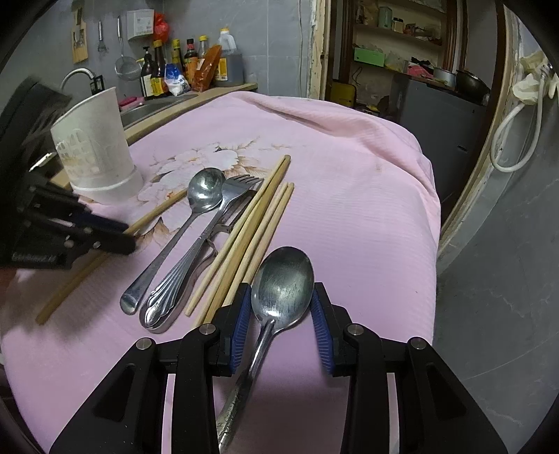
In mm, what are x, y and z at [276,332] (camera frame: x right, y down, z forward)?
(0, 55, 110)

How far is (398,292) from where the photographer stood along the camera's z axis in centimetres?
12.2

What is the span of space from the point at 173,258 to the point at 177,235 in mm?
24

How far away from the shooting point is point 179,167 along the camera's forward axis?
0.237 meters

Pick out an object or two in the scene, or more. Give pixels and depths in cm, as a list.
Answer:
- spoon [282,285]: 10.7 cm
- pink cloth [349,181]: 21.2 cm

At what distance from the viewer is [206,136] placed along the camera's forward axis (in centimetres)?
30.3

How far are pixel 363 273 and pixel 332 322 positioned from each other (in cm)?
6.1

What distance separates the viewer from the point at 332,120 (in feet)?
0.949

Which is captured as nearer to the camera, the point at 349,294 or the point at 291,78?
the point at 349,294

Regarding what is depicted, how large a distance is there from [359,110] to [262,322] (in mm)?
1914

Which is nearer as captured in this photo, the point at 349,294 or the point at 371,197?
the point at 349,294

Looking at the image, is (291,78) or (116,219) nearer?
(116,219)

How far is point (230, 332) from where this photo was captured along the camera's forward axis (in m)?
0.077

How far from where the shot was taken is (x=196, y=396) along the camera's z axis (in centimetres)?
4.4

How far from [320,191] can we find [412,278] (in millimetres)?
116

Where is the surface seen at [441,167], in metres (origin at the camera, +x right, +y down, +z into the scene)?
(0.883, -0.351, 0.870)

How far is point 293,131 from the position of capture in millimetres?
301

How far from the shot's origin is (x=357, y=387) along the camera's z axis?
4.8cm
